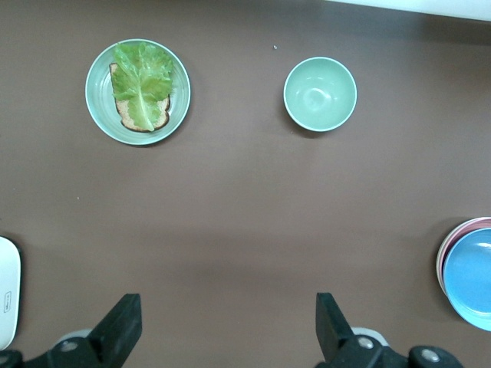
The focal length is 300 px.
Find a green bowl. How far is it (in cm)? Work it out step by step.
Pixel: (320, 93)
Edges: (320, 57), (320, 132)
Span in pixels = 132 − 57 = 75 px
Real span ≈ 13.6 cm
Distance from the camera = focal length × real span ÷ span in pixels = 300 × 13.6 ÷ 75 = 54.4 cm
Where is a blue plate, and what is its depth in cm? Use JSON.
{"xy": [472, 276], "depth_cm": 59.3}
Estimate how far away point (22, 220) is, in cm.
59.4
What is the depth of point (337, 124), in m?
0.541
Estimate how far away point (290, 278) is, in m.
0.606
